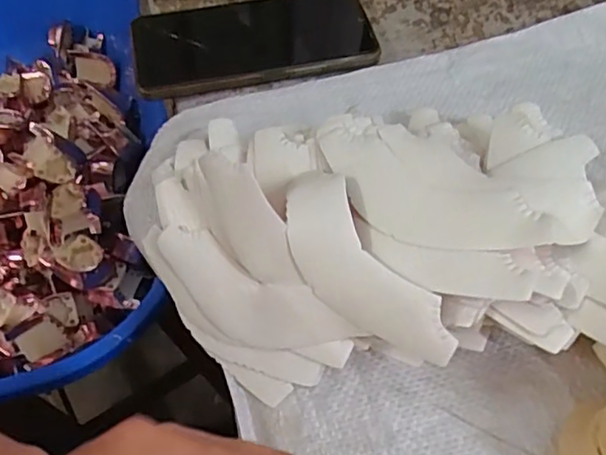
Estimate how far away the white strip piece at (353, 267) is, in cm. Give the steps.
Edge pixels: (296, 178), (446, 365)
True span ≈ 10.8 cm
Span in the image = √((446 − 296)² + (365 − 178)²) = 240 px
Focal length ≈ 590 px
Depth = focal length × true span ÷ span in the image = 590 × 10.8 ÷ 240 = 26.6 cm
